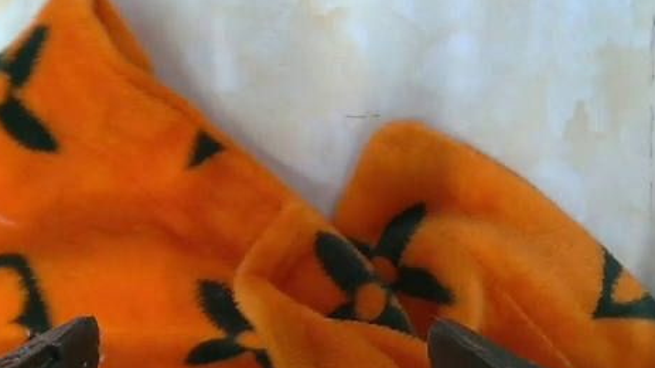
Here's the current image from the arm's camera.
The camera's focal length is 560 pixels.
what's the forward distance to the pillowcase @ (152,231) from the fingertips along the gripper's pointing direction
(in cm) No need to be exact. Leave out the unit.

5

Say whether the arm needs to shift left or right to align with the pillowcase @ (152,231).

left

